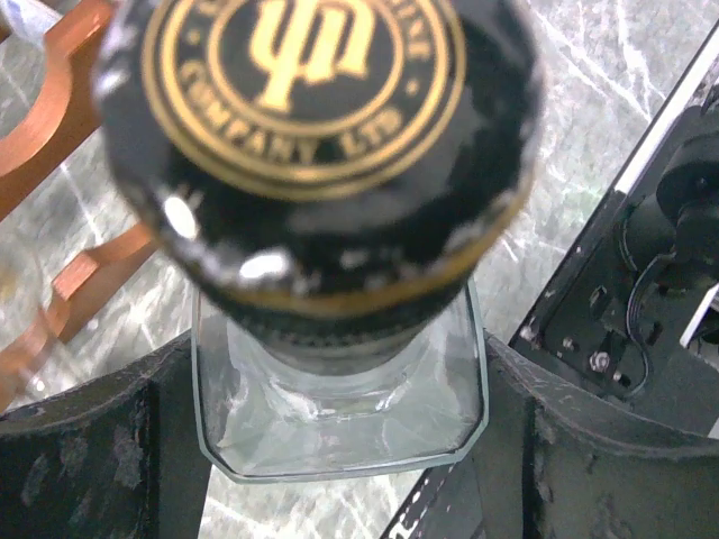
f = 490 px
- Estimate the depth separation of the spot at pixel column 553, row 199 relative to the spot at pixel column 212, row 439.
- 207 mm
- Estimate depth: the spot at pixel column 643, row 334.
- 292 mm
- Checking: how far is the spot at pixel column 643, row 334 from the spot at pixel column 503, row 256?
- 96 mm
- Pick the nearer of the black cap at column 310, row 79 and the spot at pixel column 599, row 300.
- the black cap at column 310, row 79
